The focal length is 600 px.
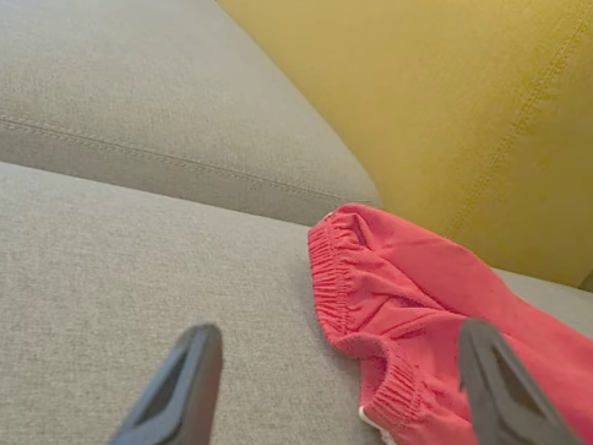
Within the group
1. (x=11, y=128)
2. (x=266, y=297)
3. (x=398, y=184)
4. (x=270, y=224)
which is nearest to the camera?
(x=266, y=297)

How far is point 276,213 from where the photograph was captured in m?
0.64

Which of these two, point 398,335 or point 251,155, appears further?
point 251,155

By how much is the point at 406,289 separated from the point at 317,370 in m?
0.06

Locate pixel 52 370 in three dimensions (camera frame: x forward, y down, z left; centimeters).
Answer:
(22.6, 5.6, 9.2)

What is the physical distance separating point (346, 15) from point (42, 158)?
616 millimetres

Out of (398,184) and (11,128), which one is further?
(398,184)

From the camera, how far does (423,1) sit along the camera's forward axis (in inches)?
32.23

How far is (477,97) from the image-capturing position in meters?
0.69

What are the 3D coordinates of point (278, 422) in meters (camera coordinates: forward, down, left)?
(0.246, 0.084, 0.007)

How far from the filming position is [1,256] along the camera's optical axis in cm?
27.7

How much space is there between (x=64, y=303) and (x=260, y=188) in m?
0.38

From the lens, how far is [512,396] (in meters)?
0.09

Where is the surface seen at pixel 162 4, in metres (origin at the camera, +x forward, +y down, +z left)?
(0.957, -0.327, 0.200)

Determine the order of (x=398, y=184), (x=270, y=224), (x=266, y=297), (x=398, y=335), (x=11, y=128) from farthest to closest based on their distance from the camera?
(x=398, y=184), (x=11, y=128), (x=270, y=224), (x=266, y=297), (x=398, y=335)

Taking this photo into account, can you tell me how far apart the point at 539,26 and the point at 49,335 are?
602 mm

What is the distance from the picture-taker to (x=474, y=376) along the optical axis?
92 mm

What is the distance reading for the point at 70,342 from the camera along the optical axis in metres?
0.24

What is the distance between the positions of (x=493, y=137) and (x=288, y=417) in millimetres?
514

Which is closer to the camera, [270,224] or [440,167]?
[270,224]

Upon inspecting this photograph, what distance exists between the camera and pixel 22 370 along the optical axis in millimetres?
221

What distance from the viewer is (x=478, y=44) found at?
70.8 centimetres

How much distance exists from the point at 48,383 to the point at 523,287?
45.1cm
